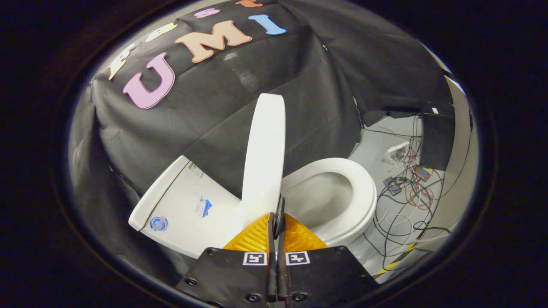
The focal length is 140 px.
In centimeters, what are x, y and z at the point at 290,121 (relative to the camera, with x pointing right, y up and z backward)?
(6.8, 23.2, -72.0)

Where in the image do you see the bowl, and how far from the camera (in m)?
[325, 199], 0.458 m

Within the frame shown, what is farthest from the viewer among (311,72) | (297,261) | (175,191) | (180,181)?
(311,72)

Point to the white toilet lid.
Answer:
(263,149)

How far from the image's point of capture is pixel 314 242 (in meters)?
0.084

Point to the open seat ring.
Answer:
(361, 192)

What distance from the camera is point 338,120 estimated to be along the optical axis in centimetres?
83.3

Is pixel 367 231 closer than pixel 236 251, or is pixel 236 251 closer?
pixel 236 251

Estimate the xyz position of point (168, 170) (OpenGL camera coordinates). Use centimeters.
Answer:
(-31.6, -3.7, -31.4)

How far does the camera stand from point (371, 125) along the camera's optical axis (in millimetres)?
1023

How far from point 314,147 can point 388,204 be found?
57.4cm

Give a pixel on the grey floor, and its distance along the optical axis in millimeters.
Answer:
[372, 145], 865 millimeters

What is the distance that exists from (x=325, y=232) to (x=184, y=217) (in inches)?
13.58

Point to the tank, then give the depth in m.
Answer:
[188,205], 0.311 m

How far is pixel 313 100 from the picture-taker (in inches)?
29.12

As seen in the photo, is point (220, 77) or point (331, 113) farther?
point (331, 113)

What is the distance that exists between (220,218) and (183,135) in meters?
0.450

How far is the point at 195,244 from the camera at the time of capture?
0.238m

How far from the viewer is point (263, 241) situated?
0.088 metres

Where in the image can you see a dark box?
[436,141]

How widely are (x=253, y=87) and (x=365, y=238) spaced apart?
97.6 cm

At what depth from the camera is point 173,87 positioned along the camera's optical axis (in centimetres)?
42.6

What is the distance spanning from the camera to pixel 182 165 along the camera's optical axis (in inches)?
15.00
